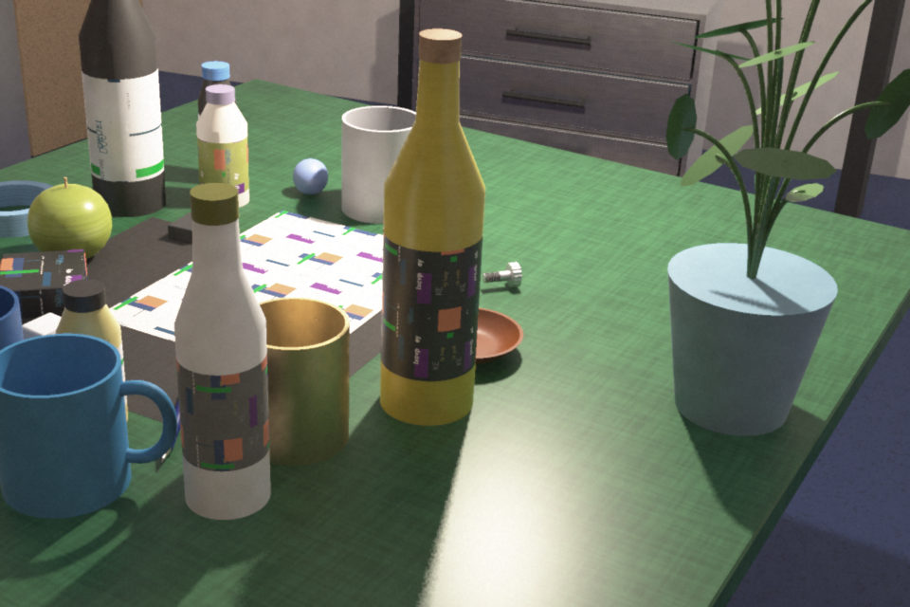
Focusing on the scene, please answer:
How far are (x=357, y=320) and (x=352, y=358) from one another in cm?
7.2

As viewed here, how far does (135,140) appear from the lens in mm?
1289

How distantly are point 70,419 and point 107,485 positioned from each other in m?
0.065

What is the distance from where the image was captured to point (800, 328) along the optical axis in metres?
0.931

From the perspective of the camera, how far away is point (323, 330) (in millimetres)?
956

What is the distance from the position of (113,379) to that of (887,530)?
141.0cm

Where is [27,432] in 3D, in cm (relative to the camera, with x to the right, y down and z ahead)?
(-28.2, 8.5, 82.3)

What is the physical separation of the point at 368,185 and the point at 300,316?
1.271 feet

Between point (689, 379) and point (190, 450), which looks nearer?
point (190, 450)

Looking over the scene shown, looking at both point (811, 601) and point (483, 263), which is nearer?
point (483, 263)

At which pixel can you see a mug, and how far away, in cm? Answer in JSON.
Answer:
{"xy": [306, 379], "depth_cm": 89.1}

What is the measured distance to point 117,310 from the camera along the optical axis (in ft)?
3.707

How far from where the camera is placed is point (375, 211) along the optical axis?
4.362 feet

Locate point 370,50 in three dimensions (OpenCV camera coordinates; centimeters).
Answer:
(-24.7, -73.6, 362.7)

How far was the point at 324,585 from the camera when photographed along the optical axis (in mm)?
803

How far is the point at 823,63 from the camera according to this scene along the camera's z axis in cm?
87.6

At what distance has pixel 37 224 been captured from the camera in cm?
117.9

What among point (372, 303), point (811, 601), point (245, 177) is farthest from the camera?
point (811, 601)
